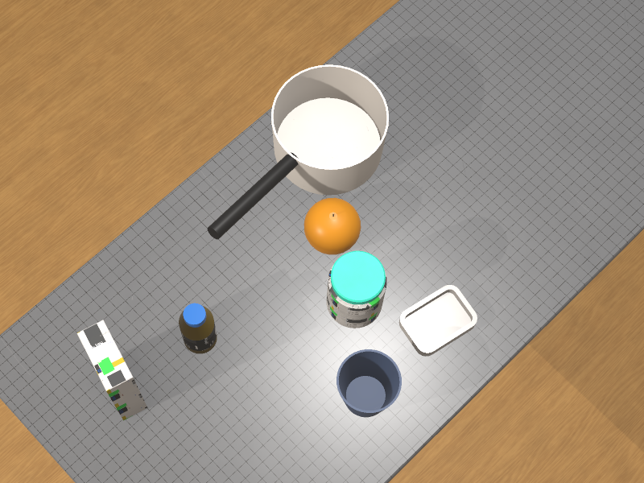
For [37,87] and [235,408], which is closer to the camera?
[235,408]

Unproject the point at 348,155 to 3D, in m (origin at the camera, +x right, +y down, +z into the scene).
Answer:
(0.041, -0.129, 1.782)

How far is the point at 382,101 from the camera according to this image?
1721 millimetres

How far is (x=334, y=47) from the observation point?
106.41 inches

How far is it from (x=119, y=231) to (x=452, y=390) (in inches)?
42.81

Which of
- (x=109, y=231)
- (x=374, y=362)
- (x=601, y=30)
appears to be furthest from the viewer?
(x=109, y=231)

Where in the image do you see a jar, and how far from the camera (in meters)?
(356, 289), 1.587 meters

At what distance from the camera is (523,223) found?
5.749 ft

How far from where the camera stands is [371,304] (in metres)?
1.600

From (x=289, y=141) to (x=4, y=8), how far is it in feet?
3.991

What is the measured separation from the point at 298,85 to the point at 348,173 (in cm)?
16.3

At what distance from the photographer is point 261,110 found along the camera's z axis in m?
2.638

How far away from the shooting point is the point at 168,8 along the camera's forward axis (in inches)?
107.49

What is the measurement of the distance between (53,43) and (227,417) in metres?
1.350

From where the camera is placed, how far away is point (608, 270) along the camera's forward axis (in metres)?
2.517

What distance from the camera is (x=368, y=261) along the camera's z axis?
5.257 feet

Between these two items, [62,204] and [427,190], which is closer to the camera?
[427,190]

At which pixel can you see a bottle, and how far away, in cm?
[198,328], 158.6 cm

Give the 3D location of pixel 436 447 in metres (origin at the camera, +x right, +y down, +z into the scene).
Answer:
(0.230, 0.412, 2.369)
